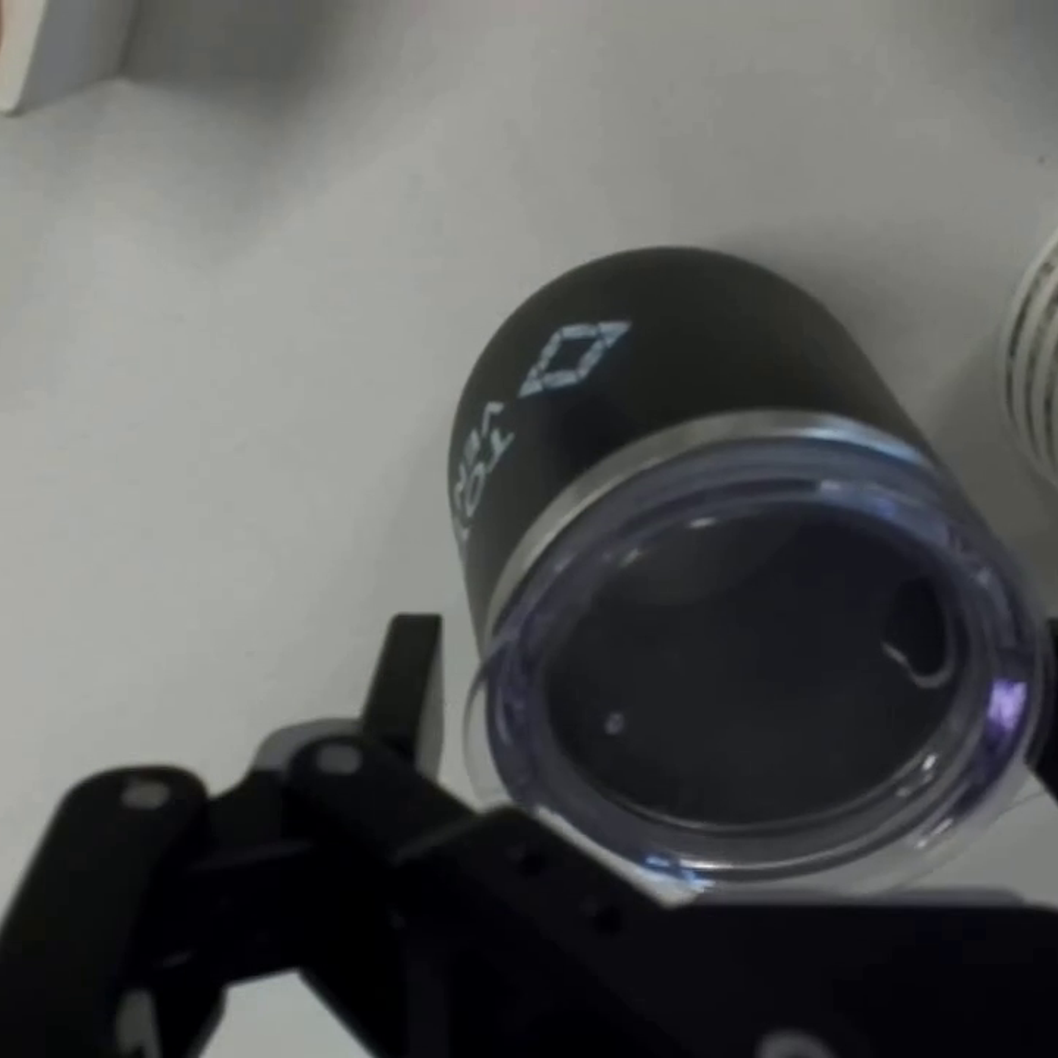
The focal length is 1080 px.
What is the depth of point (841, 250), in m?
0.244
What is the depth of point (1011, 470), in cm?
27.4
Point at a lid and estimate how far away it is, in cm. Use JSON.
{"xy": [760, 695], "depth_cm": 16.5}
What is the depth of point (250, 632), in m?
0.281
